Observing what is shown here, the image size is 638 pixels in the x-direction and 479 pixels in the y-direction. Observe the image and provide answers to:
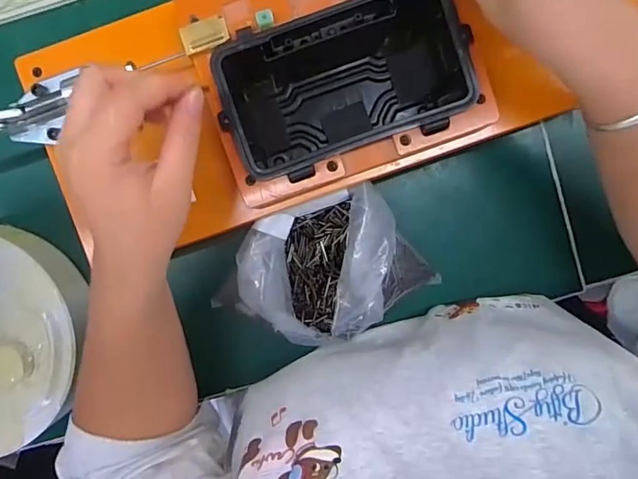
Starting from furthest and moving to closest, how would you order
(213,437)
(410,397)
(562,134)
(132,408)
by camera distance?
(562,134) > (213,437) > (132,408) > (410,397)

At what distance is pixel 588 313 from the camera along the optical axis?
44.4 centimetres

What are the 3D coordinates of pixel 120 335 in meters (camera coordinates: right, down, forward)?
(-0.132, 0.064, 0.305)

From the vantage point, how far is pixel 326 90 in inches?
15.82

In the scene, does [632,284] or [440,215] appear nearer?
[632,284]

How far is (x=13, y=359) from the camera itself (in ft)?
1.240

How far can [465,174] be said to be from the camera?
441mm

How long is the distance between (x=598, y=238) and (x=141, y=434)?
16.90 inches

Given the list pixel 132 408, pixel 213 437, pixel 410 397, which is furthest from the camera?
pixel 213 437

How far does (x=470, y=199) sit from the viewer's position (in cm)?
44.6

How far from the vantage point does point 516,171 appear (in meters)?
0.444

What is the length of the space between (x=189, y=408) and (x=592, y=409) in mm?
295

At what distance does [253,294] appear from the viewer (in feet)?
1.286

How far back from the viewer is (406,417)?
301mm

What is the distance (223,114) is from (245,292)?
151 millimetres

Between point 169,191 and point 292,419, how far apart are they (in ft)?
0.585

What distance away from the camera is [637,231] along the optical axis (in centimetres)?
36.1

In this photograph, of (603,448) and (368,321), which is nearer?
(603,448)

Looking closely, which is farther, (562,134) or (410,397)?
(562,134)

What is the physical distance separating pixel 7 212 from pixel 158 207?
34.2cm

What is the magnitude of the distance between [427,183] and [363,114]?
9.6 cm

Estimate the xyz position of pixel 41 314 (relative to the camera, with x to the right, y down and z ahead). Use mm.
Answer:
(-238, 65, 392)

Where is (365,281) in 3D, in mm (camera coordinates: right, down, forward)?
(40, 36, 398)
